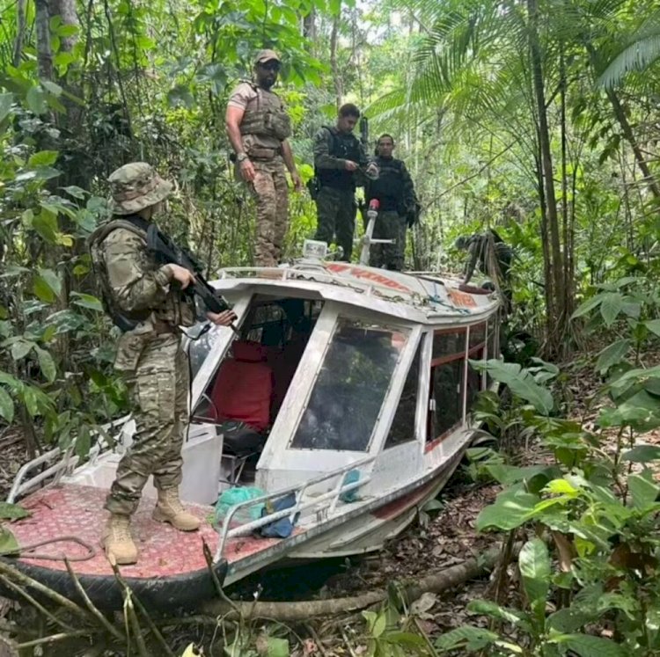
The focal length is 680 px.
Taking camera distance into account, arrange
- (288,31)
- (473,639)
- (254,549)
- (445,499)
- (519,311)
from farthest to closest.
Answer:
(519,311)
(288,31)
(445,499)
(254,549)
(473,639)

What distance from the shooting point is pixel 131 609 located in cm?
286

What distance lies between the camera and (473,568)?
4230mm

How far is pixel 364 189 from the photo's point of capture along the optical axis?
330 inches

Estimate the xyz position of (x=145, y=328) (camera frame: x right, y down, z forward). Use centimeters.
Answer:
(-98, 0, 363)

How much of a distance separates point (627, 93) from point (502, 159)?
5.33 m

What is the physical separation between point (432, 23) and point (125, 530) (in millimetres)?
6848

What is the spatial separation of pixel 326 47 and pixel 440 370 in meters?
14.3

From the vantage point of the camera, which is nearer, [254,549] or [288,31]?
[254,549]

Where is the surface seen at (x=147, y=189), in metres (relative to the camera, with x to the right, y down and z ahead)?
(-0.98, -0.75, 3.66)

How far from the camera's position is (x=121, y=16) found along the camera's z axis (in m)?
6.69

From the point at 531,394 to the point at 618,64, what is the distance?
3.97 meters

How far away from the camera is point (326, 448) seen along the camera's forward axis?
4.42m

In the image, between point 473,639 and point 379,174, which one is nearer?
point 473,639

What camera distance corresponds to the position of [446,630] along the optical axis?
3.83m

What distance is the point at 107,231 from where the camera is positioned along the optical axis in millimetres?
3549

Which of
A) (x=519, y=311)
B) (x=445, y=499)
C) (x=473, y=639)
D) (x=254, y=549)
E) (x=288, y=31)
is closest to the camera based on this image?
(x=473, y=639)

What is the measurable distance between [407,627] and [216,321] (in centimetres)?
190

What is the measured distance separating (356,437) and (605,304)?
1.81m

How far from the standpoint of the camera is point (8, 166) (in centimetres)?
352

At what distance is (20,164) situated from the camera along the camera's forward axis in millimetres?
3594

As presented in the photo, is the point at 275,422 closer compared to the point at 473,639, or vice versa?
the point at 473,639

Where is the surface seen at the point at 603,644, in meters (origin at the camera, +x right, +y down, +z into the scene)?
(0.93, 1.07, 2.31)
